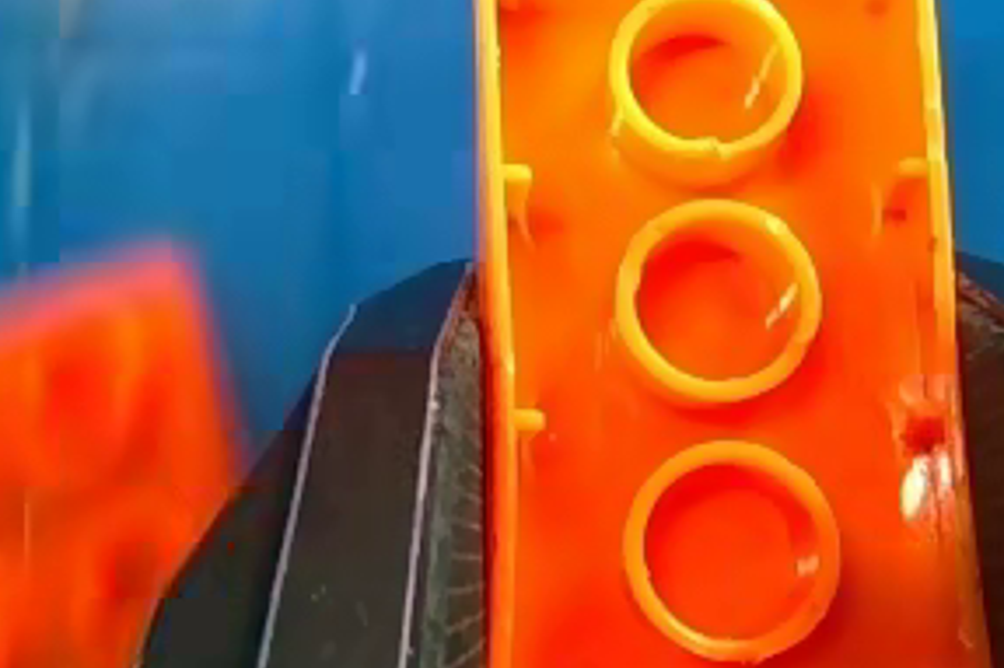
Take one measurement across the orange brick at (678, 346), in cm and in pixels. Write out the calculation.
Actual span ~ 3.0 cm
Opposite edges: (489, 349), (954, 342)
Span in the image = sqrt((954 - 489)**2 + (349 - 342)**2) = 465 px
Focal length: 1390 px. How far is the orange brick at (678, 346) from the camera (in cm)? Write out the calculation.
Depth = focal length * actual span / span in the image = 1390 * 3.0 / 465 = 9.0 cm
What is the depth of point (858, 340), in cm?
9.1
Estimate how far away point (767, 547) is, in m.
0.088
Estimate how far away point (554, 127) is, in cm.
9.6
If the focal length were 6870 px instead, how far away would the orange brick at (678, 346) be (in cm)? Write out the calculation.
Depth = focal length * actual span / span in the image = 6870 * 3.0 / 465 = 44.3 cm
